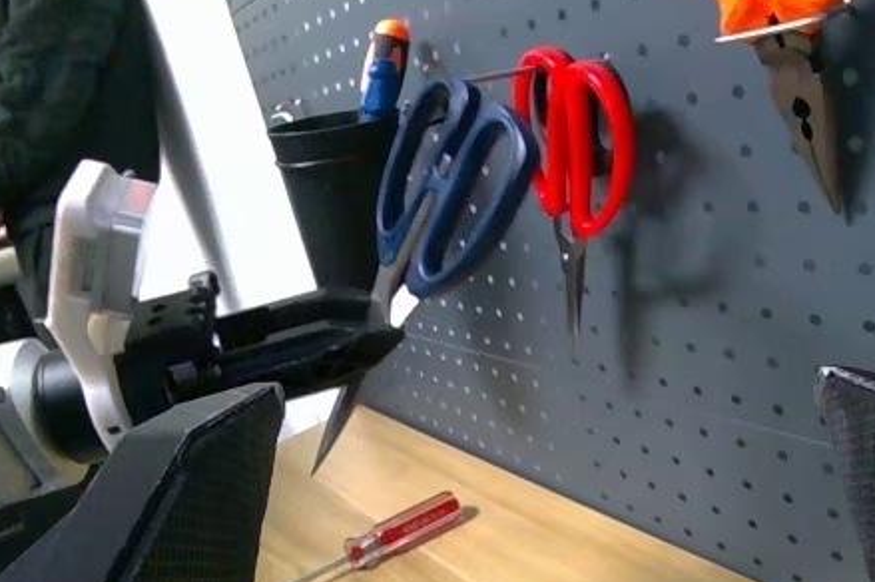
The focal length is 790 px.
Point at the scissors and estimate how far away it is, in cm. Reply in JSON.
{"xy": [561, 96], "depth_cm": 35.8}
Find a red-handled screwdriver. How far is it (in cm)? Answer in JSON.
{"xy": [427, 519], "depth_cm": 57.2}
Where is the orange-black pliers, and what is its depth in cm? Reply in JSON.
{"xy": [778, 10], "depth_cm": 26.2}
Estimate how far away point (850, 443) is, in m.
0.097
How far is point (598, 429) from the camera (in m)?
0.510
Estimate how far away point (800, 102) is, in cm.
28.7
